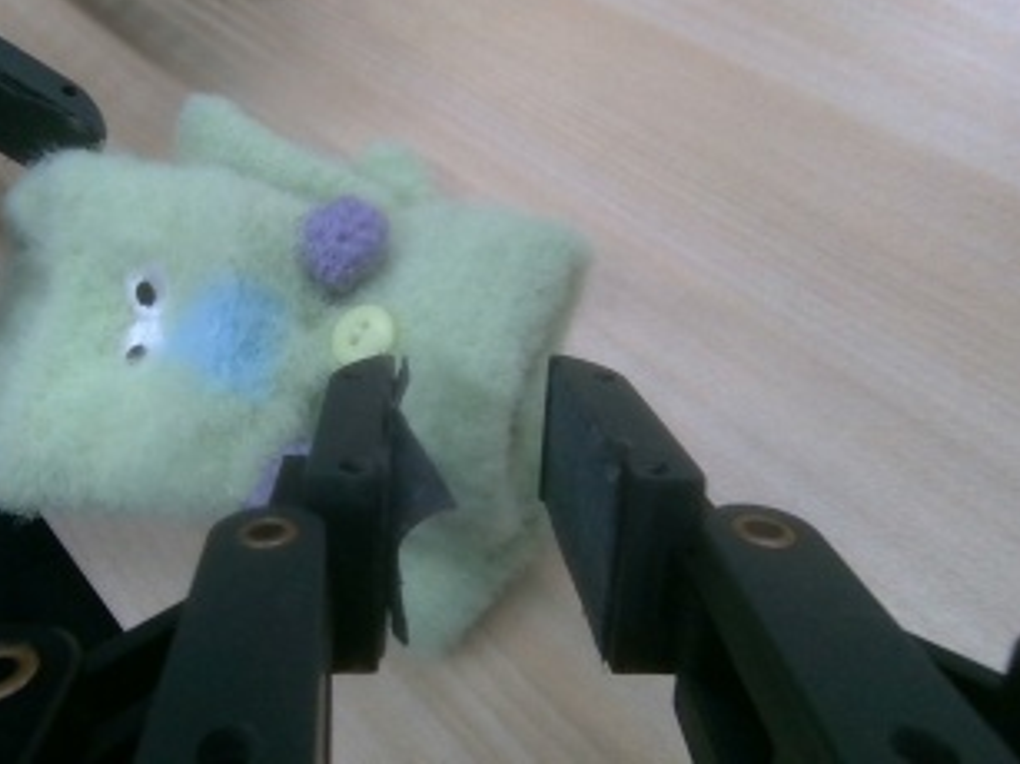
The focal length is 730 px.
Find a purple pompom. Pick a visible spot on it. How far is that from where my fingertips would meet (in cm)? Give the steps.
Where the fingertips would meet: pixel (461, 407), depth ≈ 11.2 cm
Purple pompom: pixel (343, 240), depth ≈ 9.9 cm
Ahead = object depth − fingertip depth = 9.9 − 11.2 = -1.3 cm
Right of the fingertips ≈ -1.7 cm
Down from the fingertips ≈ -2.4 cm
Total distance = √(ahead² + right² + down²) = √((-1.3)² + (-1.7)² + (-2.4)²) = 3.2 cm
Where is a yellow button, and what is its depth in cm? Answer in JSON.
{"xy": [367, 333], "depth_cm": 9.9}
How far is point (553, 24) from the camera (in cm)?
19.1
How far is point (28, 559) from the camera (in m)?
0.246
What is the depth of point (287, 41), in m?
0.212
